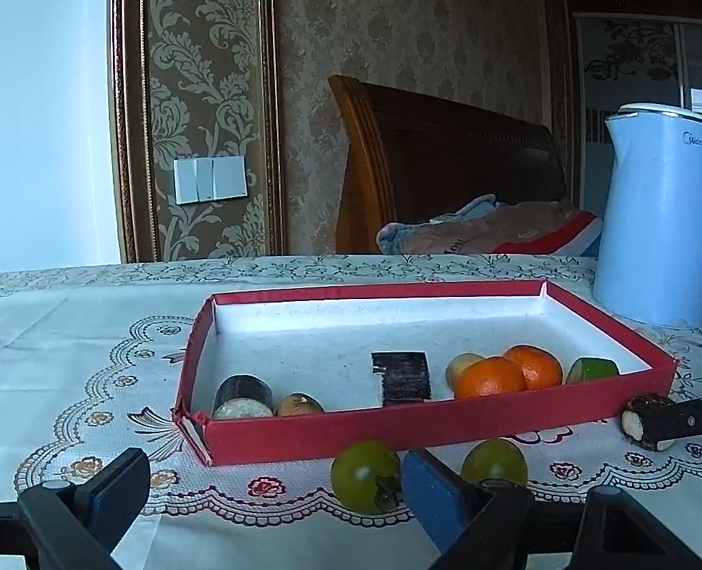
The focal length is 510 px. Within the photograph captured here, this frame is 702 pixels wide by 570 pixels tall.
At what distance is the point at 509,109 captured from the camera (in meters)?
2.25

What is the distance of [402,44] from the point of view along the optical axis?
1.53 m

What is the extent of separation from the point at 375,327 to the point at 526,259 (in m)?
0.40

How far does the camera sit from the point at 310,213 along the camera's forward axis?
1.31 m

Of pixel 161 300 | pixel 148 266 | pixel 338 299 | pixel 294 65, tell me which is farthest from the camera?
pixel 294 65

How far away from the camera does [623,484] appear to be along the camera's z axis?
22.8 cm

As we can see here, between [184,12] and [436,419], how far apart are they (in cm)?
94.9

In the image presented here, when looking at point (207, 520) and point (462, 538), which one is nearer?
point (462, 538)

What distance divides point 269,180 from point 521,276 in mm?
670

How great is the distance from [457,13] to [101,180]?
1.55m

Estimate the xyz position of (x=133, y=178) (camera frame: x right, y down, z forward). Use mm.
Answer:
(-388, -201, 858)

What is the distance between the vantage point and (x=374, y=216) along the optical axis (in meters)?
1.30

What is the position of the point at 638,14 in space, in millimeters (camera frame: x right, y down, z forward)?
(2092, -1931, 2839)

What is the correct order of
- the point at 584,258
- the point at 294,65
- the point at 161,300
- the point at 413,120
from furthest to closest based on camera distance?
the point at 413,120 > the point at 294,65 > the point at 584,258 > the point at 161,300

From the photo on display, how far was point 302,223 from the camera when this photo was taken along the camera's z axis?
1.29m

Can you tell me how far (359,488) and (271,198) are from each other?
992mm

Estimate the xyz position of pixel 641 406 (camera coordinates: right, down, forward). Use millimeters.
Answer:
(172, 65, 259)

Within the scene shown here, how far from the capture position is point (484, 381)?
0.890 ft

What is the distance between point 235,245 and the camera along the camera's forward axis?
1.08 meters

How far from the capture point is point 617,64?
3.07 meters

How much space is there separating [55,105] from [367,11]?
3.187 feet

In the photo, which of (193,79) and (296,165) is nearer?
(193,79)

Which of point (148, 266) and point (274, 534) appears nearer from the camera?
point (274, 534)
